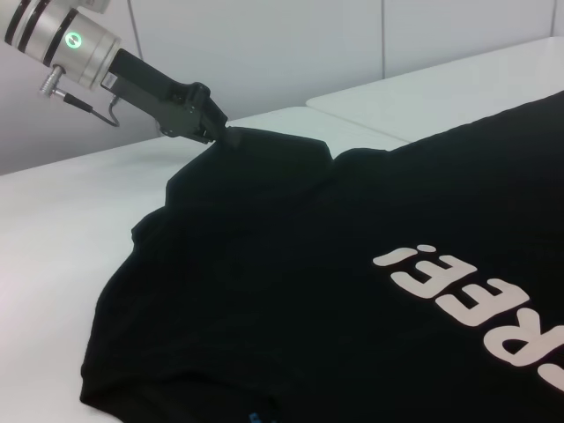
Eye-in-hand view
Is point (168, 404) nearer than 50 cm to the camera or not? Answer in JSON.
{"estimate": true}
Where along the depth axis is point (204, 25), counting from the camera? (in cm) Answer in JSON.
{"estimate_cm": 76.3}
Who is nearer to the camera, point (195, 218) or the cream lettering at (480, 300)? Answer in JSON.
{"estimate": "cream lettering at (480, 300)"}
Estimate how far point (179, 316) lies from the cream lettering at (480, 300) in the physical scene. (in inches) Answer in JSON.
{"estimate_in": 7.6}
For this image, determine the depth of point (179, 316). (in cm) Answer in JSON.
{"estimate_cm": 34.9}
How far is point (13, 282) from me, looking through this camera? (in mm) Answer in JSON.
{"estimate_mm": 424}
